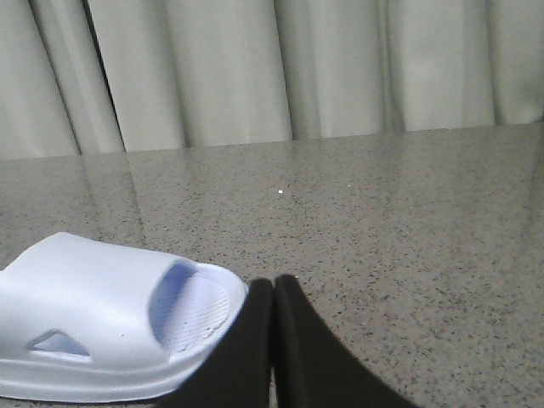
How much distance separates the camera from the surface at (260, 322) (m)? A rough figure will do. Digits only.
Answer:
0.09
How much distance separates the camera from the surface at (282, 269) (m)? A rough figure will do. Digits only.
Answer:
0.30
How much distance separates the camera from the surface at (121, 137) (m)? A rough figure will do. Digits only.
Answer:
0.66
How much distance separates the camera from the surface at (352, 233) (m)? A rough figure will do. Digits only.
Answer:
0.34
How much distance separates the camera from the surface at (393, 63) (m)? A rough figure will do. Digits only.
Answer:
0.60
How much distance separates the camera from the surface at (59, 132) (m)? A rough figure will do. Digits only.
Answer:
0.65
